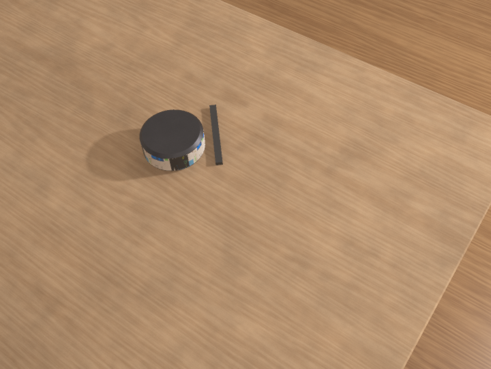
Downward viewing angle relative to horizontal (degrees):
55
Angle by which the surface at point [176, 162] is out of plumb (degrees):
0
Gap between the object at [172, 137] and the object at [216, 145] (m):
0.011
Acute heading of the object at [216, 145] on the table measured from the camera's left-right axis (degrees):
83
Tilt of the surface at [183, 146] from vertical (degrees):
89
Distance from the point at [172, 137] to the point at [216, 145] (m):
0.063
